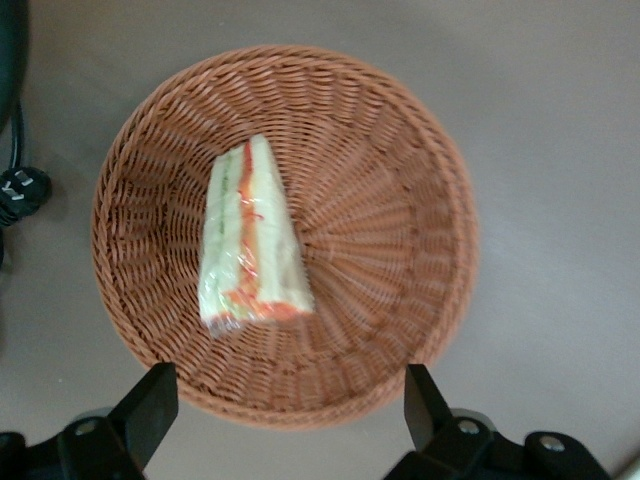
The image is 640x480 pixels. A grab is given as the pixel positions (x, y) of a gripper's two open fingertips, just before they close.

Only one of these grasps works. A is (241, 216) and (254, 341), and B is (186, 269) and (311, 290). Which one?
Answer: B

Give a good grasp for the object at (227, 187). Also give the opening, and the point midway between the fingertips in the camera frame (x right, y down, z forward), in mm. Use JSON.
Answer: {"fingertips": [[182, 287], [305, 234]], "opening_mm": 88, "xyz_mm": [-51, 10, 248]}

